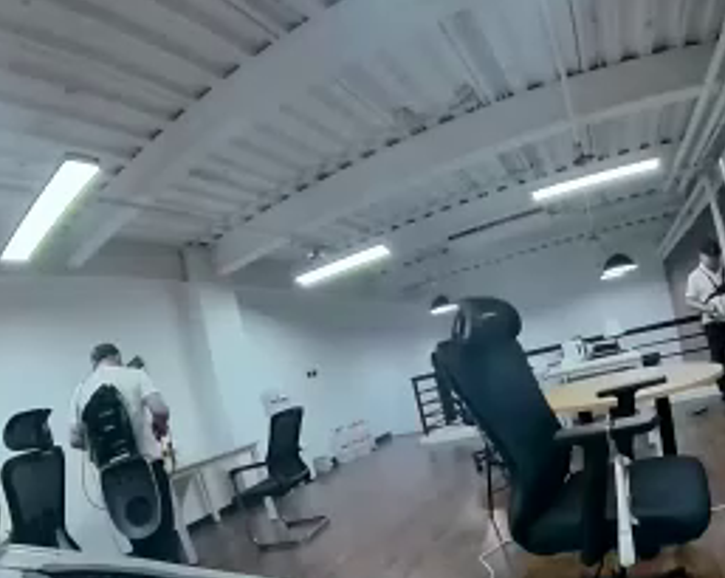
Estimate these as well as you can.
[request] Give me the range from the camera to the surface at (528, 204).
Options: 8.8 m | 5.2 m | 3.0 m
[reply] 5.2 m
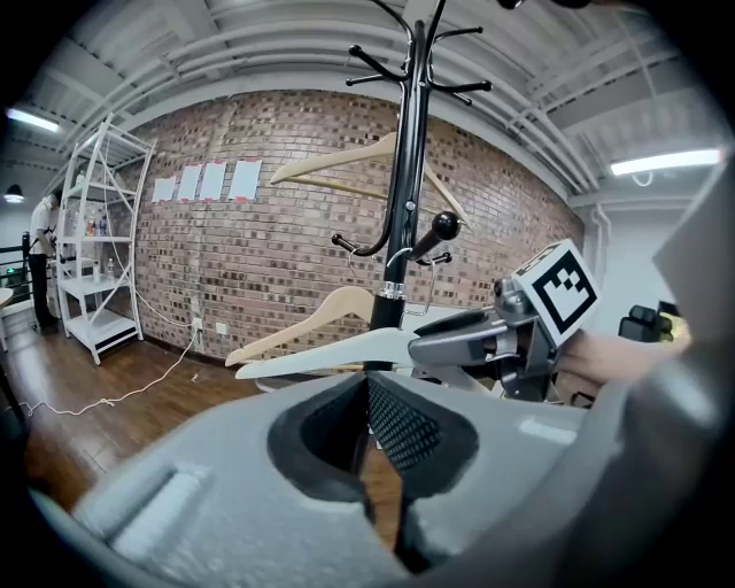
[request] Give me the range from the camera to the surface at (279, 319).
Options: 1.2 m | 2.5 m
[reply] 1.2 m
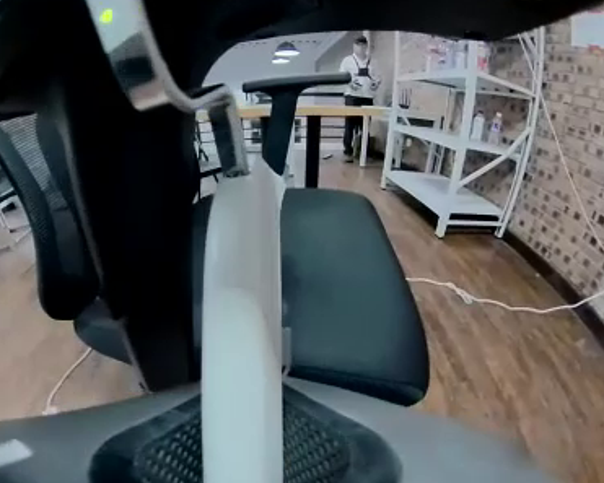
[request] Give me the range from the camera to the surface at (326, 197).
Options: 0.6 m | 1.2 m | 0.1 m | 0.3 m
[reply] 0.6 m
